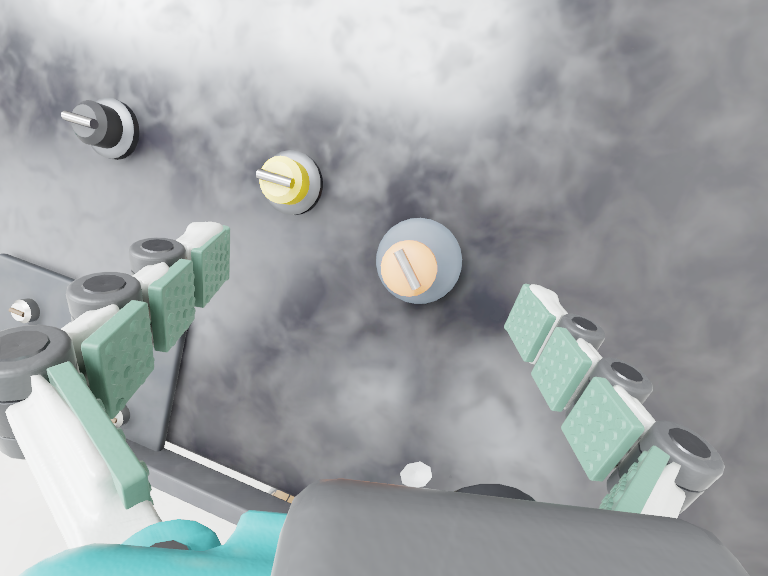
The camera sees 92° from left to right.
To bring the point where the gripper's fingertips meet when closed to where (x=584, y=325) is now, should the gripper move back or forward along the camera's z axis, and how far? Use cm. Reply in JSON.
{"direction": "back", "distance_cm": 2.3}

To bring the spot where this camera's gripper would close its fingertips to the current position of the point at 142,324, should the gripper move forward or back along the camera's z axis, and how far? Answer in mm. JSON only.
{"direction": "back", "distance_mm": 61}

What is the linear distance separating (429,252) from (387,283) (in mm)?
33

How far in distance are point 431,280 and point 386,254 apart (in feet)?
0.11

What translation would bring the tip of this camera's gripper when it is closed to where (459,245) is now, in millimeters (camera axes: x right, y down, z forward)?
(62, -30, 142)

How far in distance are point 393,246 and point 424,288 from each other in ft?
0.11

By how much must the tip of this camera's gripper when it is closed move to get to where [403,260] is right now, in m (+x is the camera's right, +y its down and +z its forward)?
(0.014, -0.014, 0.078)

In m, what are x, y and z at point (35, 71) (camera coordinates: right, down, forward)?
(-0.324, -0.201, 0.344)

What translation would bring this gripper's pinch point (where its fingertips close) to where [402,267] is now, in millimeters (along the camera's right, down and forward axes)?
(14, -9, 79)

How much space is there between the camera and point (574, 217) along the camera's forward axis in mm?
272

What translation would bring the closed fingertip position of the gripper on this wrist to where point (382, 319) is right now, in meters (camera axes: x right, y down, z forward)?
(0.001, 0.030, 0.163)

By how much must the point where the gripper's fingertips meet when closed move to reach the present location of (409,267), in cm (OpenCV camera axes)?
(1.8, -0.9, 7.8)

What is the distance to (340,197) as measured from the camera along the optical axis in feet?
1.00

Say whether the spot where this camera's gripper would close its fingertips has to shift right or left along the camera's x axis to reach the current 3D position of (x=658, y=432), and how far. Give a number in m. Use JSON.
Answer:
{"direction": "right", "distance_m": 0.068}

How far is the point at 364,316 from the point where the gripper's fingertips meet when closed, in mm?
169

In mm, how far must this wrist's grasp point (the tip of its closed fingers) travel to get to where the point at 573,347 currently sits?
74

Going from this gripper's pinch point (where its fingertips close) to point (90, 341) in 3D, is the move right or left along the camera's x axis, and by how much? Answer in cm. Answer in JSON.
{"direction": "left", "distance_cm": 5.8}

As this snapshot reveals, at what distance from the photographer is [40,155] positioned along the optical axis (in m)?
0.36

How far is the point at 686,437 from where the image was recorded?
0.09 metres

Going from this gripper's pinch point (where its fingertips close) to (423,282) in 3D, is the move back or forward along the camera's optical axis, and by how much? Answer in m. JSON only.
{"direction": "forward", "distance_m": 0.081}
